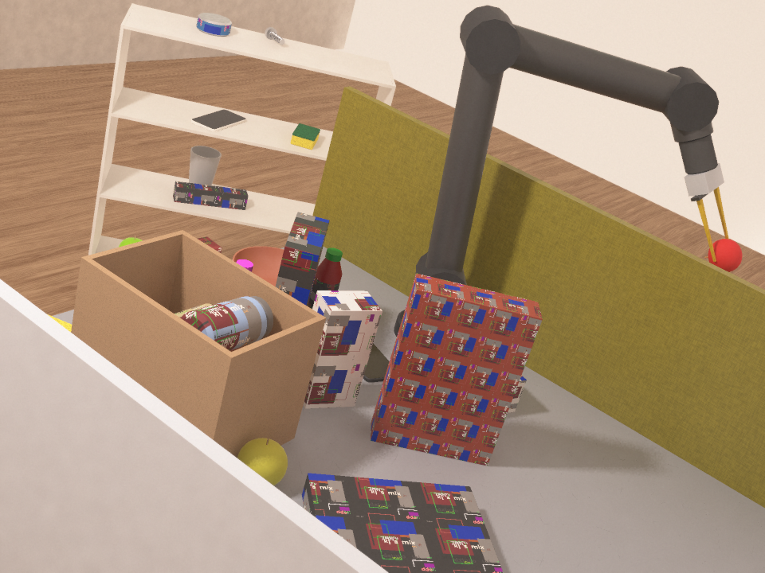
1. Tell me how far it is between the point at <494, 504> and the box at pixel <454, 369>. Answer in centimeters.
About 22 cm, straight-line.
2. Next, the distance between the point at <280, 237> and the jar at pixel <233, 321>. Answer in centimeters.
Around 286 cm.
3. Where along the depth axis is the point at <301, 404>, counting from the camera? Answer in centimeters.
159 cm from the camera.
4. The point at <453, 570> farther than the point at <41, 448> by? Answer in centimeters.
It's 31 cm deeper.
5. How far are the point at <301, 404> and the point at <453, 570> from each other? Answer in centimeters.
Straight line: 36 cm.
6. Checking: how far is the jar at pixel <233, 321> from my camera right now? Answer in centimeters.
Close to 147 cm.
